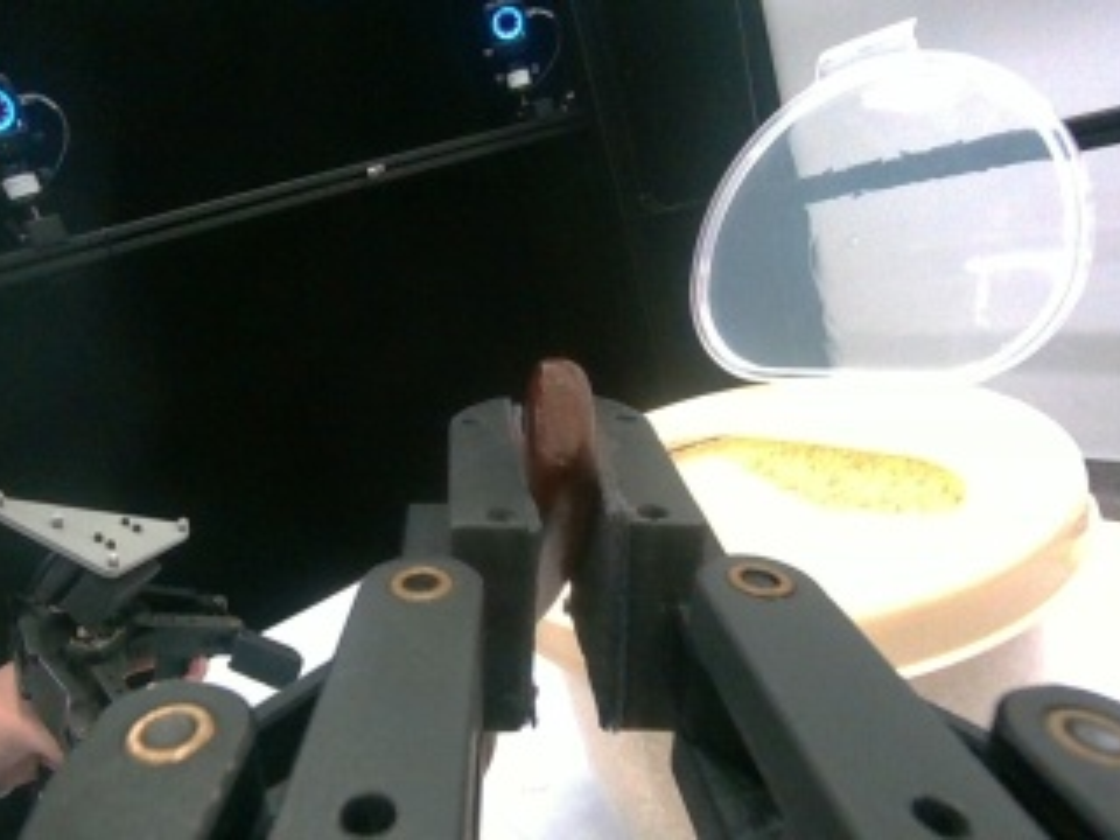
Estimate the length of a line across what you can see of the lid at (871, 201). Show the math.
Actual size ≈ 15.3 cm
Opposite edges: (712, 201), (1086, 201)
Size in pixels = 1086 - 712 = 374 px
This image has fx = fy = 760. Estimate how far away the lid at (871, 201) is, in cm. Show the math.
Depth = focal length × actual size / size in pixels = 760 × 15.3 / 374 = 31.1 cm
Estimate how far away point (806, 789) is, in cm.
5.1
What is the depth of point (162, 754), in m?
0.054
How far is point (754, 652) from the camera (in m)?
0.061
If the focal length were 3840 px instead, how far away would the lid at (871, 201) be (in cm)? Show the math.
Depth = focal length × actual size / size in pixels = 3840 × 15.3 / 374 = 157.1 cm
